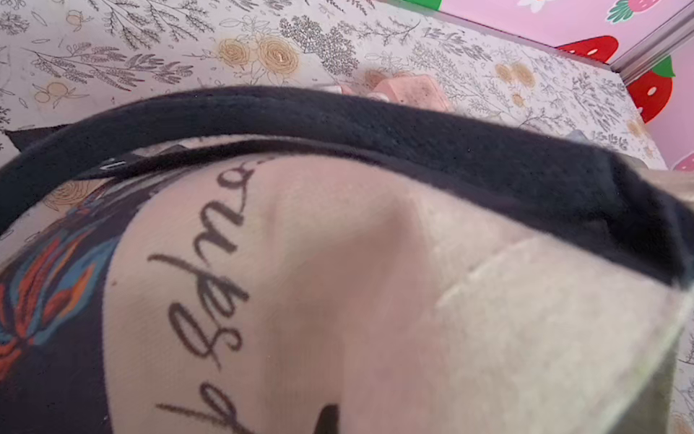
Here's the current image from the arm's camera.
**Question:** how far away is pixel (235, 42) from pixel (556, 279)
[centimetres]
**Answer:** about 38.5 centimetres

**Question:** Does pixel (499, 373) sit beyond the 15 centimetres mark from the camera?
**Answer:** no

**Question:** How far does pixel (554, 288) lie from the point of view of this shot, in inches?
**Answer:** about 2.7 inches

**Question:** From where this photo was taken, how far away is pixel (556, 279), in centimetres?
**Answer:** about 6.9 centimetres

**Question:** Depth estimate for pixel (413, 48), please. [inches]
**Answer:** about 20.2 inches

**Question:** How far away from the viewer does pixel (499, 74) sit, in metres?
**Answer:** about 0.574 metres

